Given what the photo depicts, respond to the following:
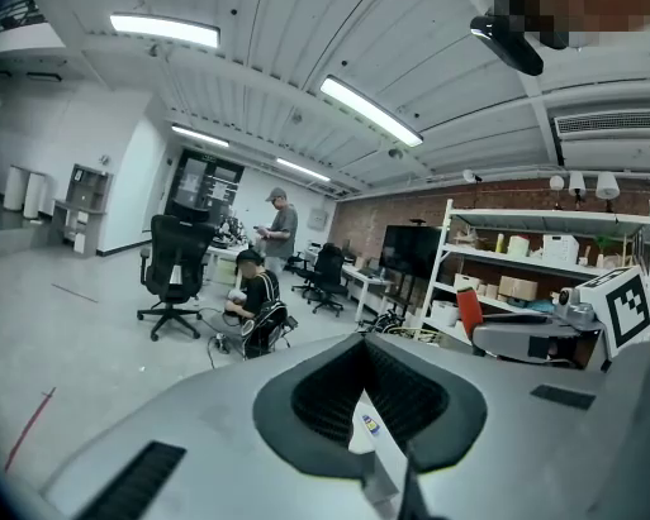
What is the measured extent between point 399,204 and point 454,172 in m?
1.184

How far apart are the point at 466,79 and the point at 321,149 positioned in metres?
2.751

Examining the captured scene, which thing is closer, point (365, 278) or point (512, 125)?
point (512, 125)

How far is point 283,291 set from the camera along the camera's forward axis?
11.710 feet

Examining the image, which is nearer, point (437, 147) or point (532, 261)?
point (532, 261)

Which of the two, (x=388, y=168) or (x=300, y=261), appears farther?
(x=300, y=261)

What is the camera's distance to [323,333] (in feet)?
7.796

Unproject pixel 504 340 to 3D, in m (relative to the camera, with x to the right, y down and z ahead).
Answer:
(0.163, 0.082, 0.127)

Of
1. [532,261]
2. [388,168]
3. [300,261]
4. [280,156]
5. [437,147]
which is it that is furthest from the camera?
[300,261]

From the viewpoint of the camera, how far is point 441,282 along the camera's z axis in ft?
5.994

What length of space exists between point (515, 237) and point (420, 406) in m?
1.943

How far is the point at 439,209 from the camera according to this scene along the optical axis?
2.561 metres

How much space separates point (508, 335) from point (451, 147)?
2866mm

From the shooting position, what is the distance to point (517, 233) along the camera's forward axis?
1468mm

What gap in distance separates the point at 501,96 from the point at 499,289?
1.778 m

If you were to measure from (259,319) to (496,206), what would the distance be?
111.15 inches

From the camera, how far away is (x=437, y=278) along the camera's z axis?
6.146 ft

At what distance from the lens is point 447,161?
232.5 cm

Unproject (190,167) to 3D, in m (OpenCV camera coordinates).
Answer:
(-3.363, -2.149, 4.024)

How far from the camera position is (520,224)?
1310 millimetres

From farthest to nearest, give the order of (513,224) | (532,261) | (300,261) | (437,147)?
(300,261) → (437,147) → (513,224) → (532,261)

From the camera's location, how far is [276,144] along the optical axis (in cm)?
349.5

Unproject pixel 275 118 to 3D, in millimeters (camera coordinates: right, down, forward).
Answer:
(-852, -2186, 2556)
